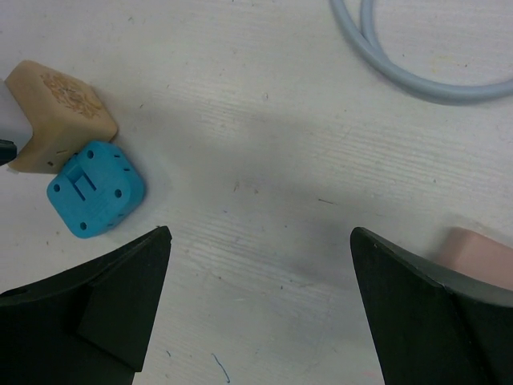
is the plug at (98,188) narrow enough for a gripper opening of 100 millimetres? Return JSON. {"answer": true}
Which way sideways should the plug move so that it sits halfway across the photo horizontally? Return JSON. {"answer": "right"}
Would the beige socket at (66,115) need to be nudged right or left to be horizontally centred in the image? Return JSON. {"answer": "right"}
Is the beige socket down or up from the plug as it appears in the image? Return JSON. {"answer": "up"}
